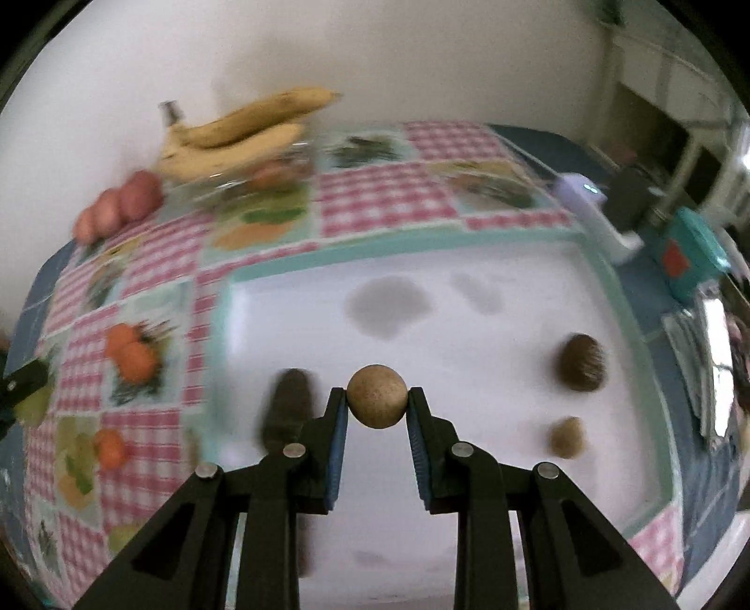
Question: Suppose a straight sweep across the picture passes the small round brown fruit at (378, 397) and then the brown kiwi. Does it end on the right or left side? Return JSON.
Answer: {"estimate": "right"}

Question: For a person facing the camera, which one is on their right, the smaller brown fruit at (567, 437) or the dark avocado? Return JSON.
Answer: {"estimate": "the dark avocado"}

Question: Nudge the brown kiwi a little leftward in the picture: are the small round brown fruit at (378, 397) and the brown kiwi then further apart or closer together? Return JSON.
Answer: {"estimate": "closer together"}

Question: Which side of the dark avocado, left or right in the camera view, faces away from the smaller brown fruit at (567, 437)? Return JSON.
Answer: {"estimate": "left"}

